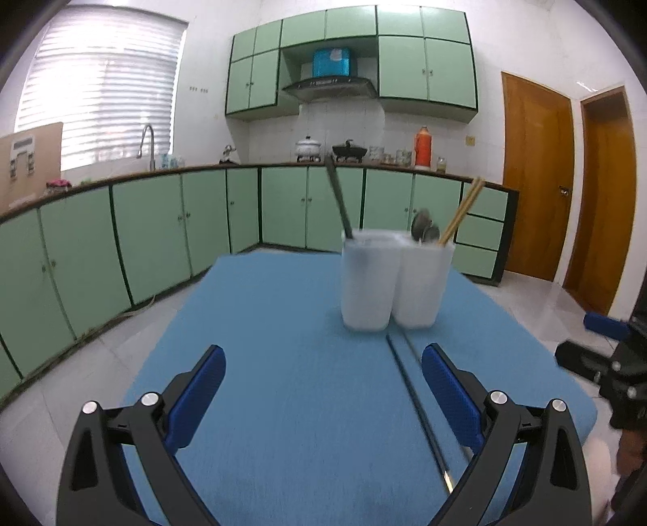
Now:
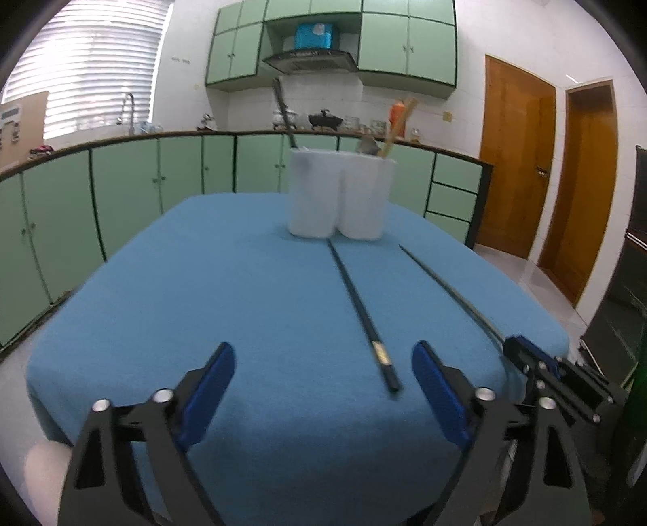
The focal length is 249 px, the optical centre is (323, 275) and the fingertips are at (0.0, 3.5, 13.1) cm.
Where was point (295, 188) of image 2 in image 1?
[351, 280]
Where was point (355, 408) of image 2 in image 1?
out of view
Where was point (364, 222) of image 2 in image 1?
[421, 310]
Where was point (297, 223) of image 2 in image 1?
[353, 317]
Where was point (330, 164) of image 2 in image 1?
[389, 256]
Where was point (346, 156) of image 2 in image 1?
[405, 246]
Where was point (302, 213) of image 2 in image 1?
[358, 309]
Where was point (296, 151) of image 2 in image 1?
[352, 245]
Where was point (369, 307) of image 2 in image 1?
[436, 430]
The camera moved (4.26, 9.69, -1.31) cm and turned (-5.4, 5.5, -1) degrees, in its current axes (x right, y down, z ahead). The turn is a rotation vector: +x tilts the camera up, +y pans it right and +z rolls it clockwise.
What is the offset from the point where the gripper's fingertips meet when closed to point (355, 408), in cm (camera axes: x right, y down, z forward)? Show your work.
In image 1: out of view, so can't triangulate
Depth by eye ≈ 12.7 cm
Right of the camera ≈ 1.8 cm
Down from the camera ≈ 7.6 cm
From the fingertips = (right, down, depth) - fingertips = (1.8, 7.6, 12.7) - (0.0, 3.5, 13.1) = (1.8, 4.1, -0.4) cm
Between the fingers? no
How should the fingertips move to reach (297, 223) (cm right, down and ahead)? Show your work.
In image 1: (353, 317)
Lens distortion: small
Corrected for the turn = (353, 317) rotated by (5.4, -5.5, 1) degrees = (328, 293)
Parallax in y = 293 - 223 = 70 px
Pixels from centre = 293 - 275 = 18 px
Depth = (focal length * move down - pixels from centre * move ahead) / parallax = (249 * 9.69 - 18 * (-1.31)) / 70 = (2412.81 - (-23.58)) / 70 = 2436.39 / 70 = 34.8 cm
Right of the camera ≈ -3.7 cm
Down from the camera ≈ -7.4 cm
From the fingertips = (right, down, depth) - fingertips = (-3.7, -7.4, 34.8) - (0.0, 3.5, 13.1) = (-3.7, -10.9, 21.7) cm
Between the fingers? no
